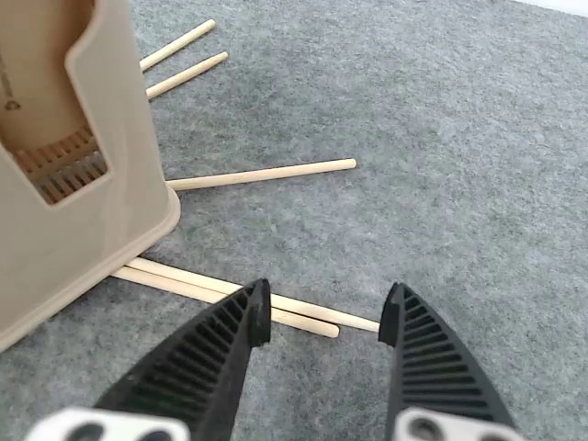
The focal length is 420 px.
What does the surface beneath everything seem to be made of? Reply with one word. Felt
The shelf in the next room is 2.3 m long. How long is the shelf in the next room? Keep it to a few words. 2.3 m
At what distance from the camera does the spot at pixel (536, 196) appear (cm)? 23.5 centimetres
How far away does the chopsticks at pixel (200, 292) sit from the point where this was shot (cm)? 18.7 centimetres
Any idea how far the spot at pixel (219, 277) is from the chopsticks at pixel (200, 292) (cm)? 1.2 centimetres
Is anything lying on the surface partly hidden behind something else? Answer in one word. Yes
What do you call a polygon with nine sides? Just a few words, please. A nonagon
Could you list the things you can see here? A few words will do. Thin wooden sticks, beige container, black gripper fingers, grey mat
